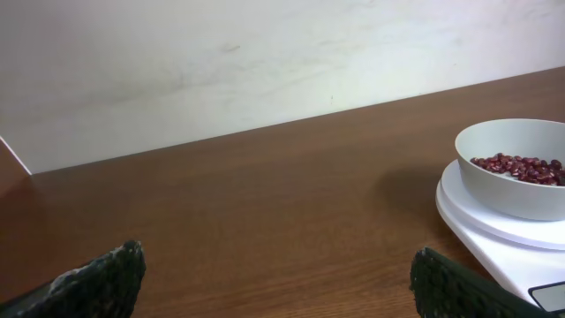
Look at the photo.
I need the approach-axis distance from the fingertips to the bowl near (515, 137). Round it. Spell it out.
Twenty-one centimetres.
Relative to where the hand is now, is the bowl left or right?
Right.
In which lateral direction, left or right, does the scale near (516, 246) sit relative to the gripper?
Right.
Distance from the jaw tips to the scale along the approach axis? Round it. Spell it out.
Eleven centimetres.
